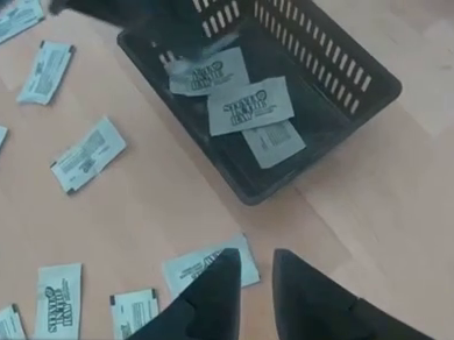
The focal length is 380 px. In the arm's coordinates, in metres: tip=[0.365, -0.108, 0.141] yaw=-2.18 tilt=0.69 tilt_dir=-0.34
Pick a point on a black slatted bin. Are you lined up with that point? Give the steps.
Black slatted bin: pixel (296, 45)
Where the gripper would land if lowered straight down: (282, 303)
Gap right in the picture ≈ 0.020 m
Gap up in the picture ≈ 0.178 m
Picture right, in the arm's axes = (cos(yaw), sin(yaw)) = (cos(-2.18), sin(-2.18)) = (-0.572, -0.820)
Picture up, in the arm's axes = (-sin(yaw), cos(yaw)) = (0.820, -0.572)
Move = gap right × picture right + gap up × picture up = 0.020 × (-0.572, -0.820) + 0.178 × (0.820, -0.572) = (0.135, -0.118) m
Goal = tip + move = (0.365, -0.108) + (0.135, -0.118) = (0.500, -0.226) m
Distance to move = √(0.135² + (-0.118)²) = 0.179 m
Lined up (within 0.02 m)? 0.179 ≥ 0.02, so no
